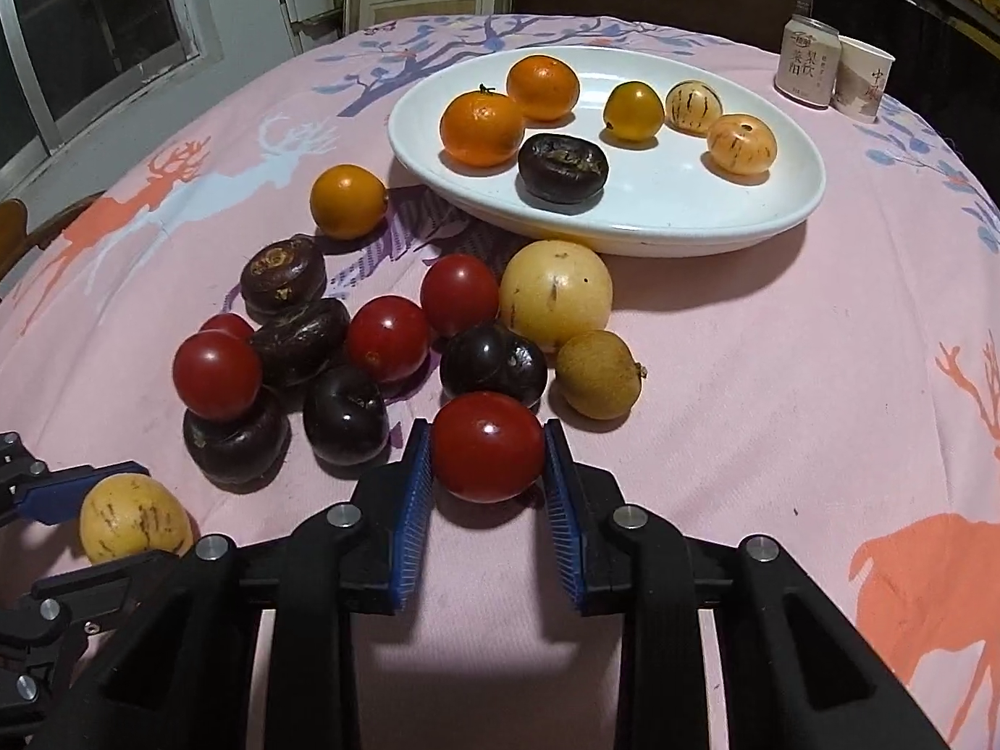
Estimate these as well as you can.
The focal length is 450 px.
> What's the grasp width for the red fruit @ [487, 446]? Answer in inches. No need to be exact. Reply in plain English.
Edge to edge, the red fruit @ [487, 446] spans 1 inch.
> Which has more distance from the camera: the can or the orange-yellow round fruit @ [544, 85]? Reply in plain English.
Of the pair the orange-yellow round fruit @ [544, 85] and the can, the one farther out is the can.
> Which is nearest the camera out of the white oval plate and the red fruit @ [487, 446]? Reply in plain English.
In the comparison between the white oval plate and the red fruit @ [487, 446], the closer to the camera is the red fruit.
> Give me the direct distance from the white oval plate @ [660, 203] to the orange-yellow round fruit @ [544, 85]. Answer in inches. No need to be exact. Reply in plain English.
The segment joining the white oval plate @ [660, 203] and the orange-yellow round fruit @ [544, 85] has a length of 4 inches.
